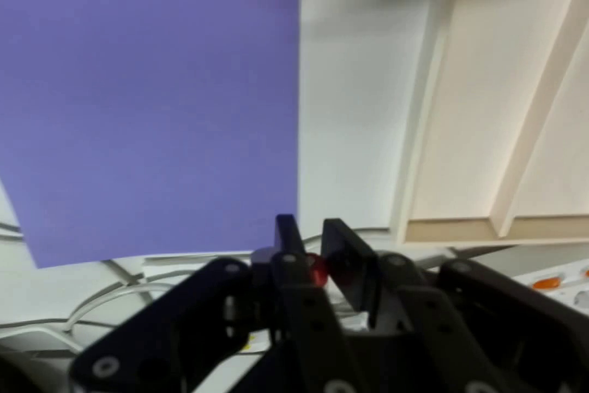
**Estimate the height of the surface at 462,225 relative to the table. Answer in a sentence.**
The surface at 462,225 is 3.3 centimeters above the table.

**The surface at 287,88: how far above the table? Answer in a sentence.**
Relative to the table, the height of the surface at 287,88 is 0.0 centimeters.

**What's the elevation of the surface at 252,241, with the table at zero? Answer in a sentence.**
Relative to the table, the height of the surface at 252,241 is 0.0 centimeters.

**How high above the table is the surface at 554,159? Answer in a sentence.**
Relative to the table, the height of the surface at 554,159 is 2.2 centimeters.

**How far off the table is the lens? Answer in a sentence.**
The lens's height over the table is 28.1 centimeters.

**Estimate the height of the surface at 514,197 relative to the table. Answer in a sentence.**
The surface at 514,197 is 3.6 centimeters above the table.

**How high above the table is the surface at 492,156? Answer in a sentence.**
Relative to the table, the height of the surface at 492,156 is 1.6 centimeters.

